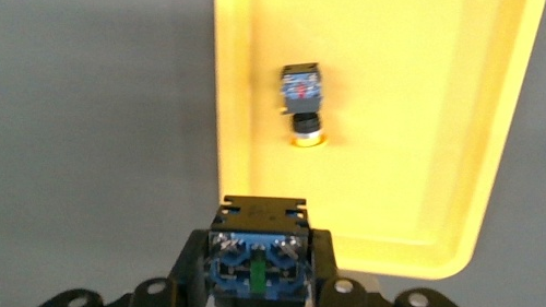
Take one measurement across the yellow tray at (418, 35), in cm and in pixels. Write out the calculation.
Actual span ≈ 26.5 cm
Edges: (218, 102), (510, 118)
Apparent span = sqrt((510 - 218)^2 + (118 - 102)^2) = 292 px
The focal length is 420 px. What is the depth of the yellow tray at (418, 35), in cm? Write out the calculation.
Depth = focal length * actual span / apparent span = 420 * 26.5 / 292 = 38.1 cm
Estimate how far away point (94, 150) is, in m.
0.479
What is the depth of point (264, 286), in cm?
13.6
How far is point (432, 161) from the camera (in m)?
0.429
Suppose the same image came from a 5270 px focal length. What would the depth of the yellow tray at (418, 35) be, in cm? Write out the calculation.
Depth = focal length * actual span / apparent span = 5270 * 26.5 / 292 = 478.3 cm
